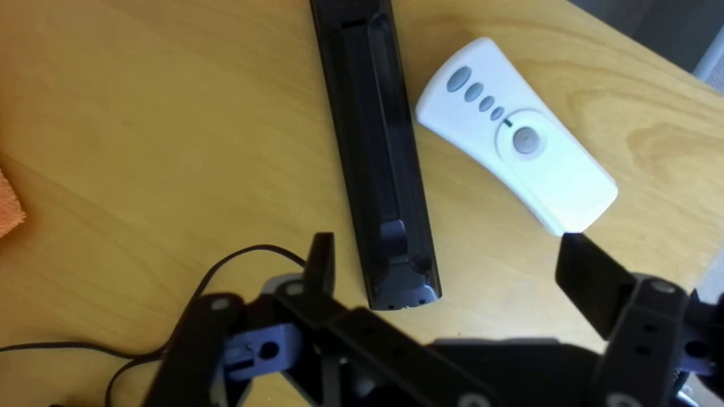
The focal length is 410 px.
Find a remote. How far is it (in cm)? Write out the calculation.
Position in the image: (481, 108)
Edge pixels: (442, 66), (585, 229)
Size in pixels = √((585 − 442)² + (229 − 66)²) = 217 px
True size ≈ 12.9 cm
Distance from the camera = focal length × true size ÷ size in pixels = 410 × 12.9 ÷ 217 = 24.4 cm
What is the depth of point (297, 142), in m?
0.275
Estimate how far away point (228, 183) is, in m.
0.280
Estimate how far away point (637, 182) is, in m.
0.270
